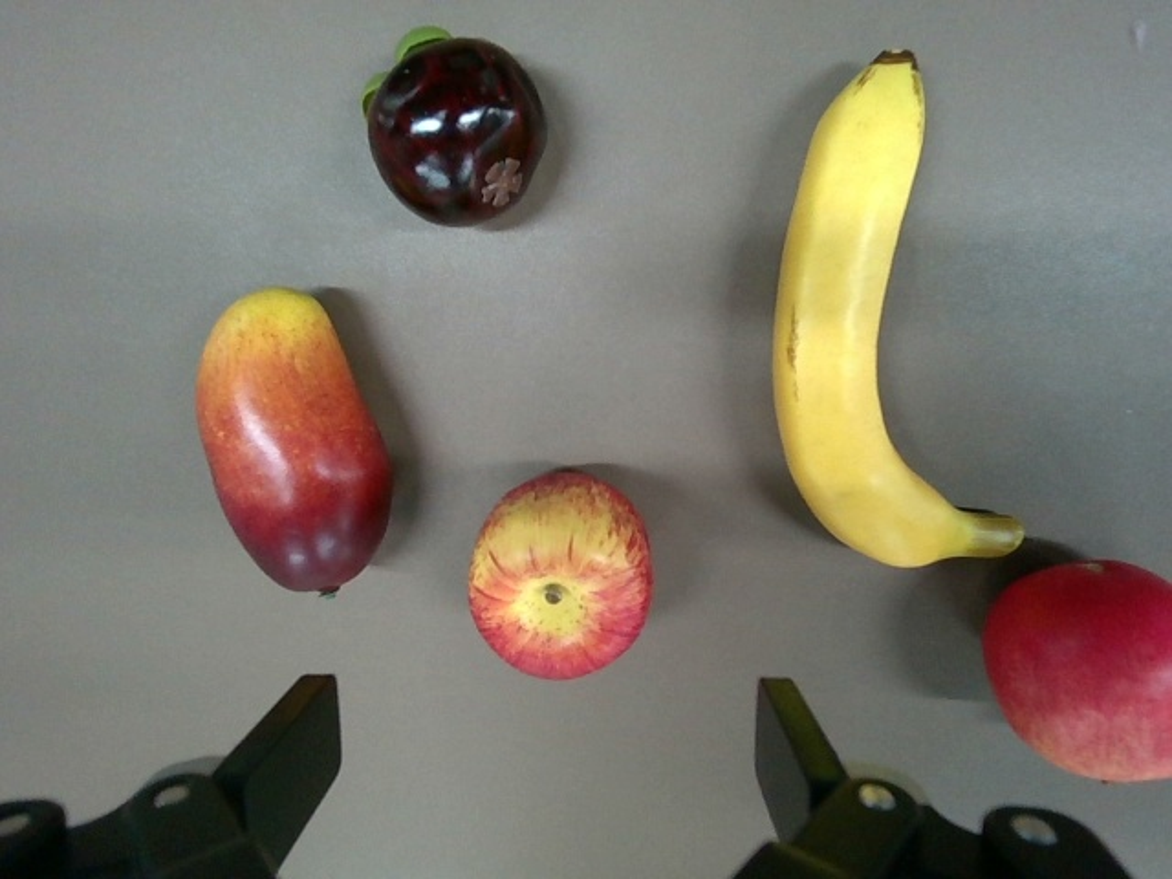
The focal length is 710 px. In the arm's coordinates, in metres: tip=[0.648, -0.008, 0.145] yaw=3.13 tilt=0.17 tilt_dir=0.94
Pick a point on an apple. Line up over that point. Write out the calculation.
Apple: pixel (561, 574)
Where the gripper would land: (586, 570)
Gap right in the image ≈ -0.009 m
Gap up in the image ≈ -0.002 m
Image right, in the arm's axes = (cos(yaw), sin(yaw)) = (cos(3.13), sin(3.13)) = (-1.000, 0.012)
Image up, in the arm's axes = (-sin(yaw), cos(yaw)) = (-0.012, -1.000)
Move = gap right * image right + gap up * image up = -0.009 * (-1.000, 0.012) + (-0.002) * (-0.012, -1.000) = (0.009, 0.002) m
Goal = tip + move = (0.648, -0.008) + (0.009, 0.002) = (0.657, -0.006) m
Length of the move = sqrt(0.009^2 + 0.002^2) = 0.009 m
Already lined up (within 0.02 m)? 0.009 < 0.02, so yes
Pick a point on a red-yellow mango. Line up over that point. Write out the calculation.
Red-yellow mango: pixel (293, 440)
Where the gripper would land: (586, 570)
Gap right in the image ≈ -0.108 m
Gap up in the image ≈ 0.044 m
Image right, in the arm's axes = (cos(yaw), sin(yaw)) = (cos(3.13), sin(3.13)) = (-1.000, 0.012)
Image up, in the arm's axes = (-sin(yaw), cos(yaw)) = (-0.012, -1.000)
Move = gap right * image right + gap up * image up = -0.108 * (-1.000, 0.012) + 0.044 * (-0.012, -1.000) = (0.107, -0.045) m
Goal = tip + move = (0.648, -0.008) + (0.107, -0.045) = (0.755, -0.053) m
Length of the move = sqrt(0.107^2 + (-0.045)^2) = 0.116 m
Already lined up (within 0.02 m)? 0.116 >= 0.02, so no
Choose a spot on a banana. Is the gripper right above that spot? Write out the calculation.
Banana: pixel (846, 330)
Where the gripper would land: (586, 570)
Gap right in the image ≈ 0.088 m
Gap up in the image ≈ 0.080 m
Image right, in the arm's axes = (cos(yaw), sin(yaw)) = (cos(3.13), sin(3.13)) = (-1.000, 0.012)
Image up, in the arm's axes = (-sin(yaw), cos(yaw)) = (-0.012, -1.000)
Move = gap right * image right + gap up * image up = 0.088 * (-1.000, 0.012) + 0.080 * (-0.012, -1.000) = (-0.089, -0.079) m
Goal = tip + move = (0.648, -0.008) + (-0.089, -0.079) = (0.559, -0.087) m
Length of the move = sqrt((-0.089)^2 + (-0.079)^2) = 0.119 m
Lined up (within 0.02 m)? 0.119 >= 0.02, so no
